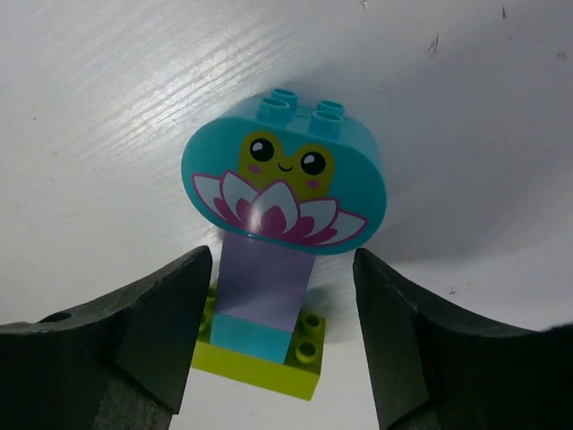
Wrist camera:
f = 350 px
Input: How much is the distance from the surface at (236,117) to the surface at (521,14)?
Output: about 0.088 meters
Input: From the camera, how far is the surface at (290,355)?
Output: about 0.148 meters
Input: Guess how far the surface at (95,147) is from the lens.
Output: about 0.144 meters
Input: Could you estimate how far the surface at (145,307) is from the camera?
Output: about 0.089 meters
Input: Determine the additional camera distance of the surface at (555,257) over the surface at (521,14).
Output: about 0.035 meters
